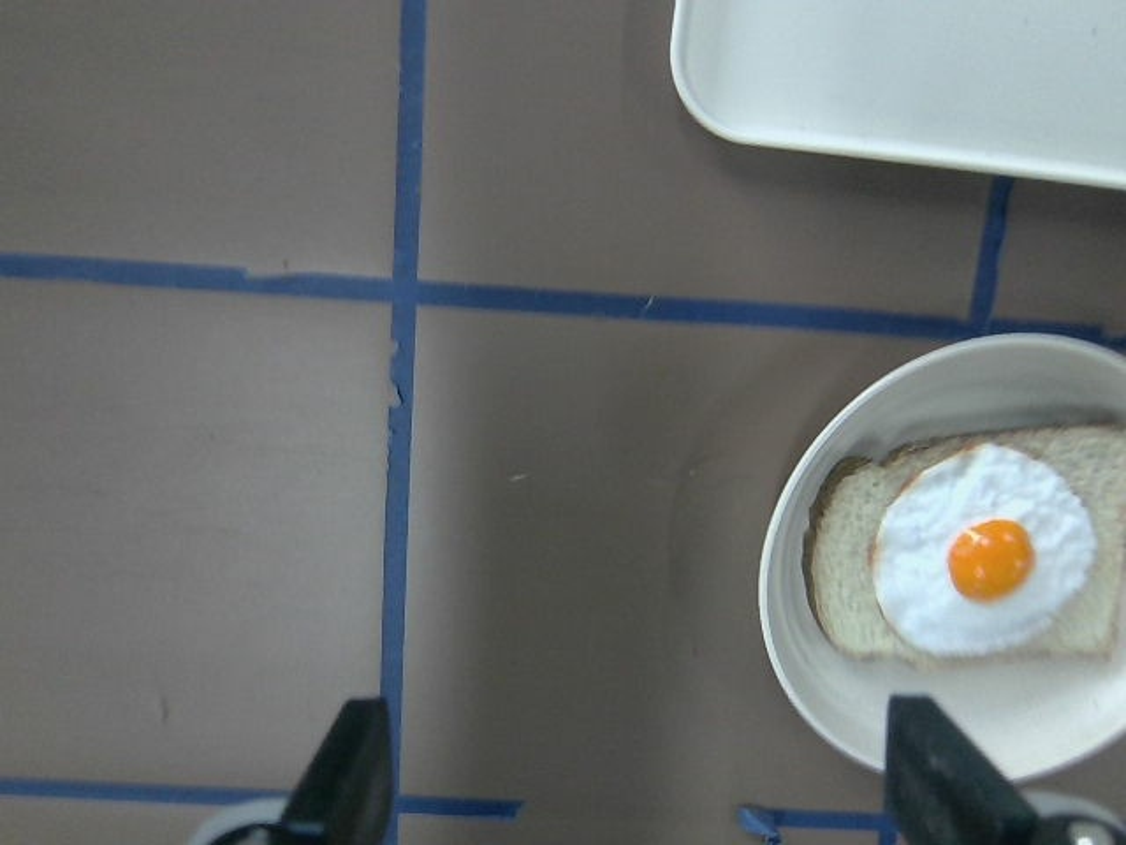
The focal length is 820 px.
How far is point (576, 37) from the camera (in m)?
0.316
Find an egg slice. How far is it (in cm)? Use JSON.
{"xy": [982, 546], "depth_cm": 33.0}
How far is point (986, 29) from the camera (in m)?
0.318
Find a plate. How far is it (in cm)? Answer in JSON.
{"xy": [1038, 717], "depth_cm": 36.8}
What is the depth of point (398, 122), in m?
0.321
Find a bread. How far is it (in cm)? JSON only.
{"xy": [1084, 453], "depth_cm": 33.6}
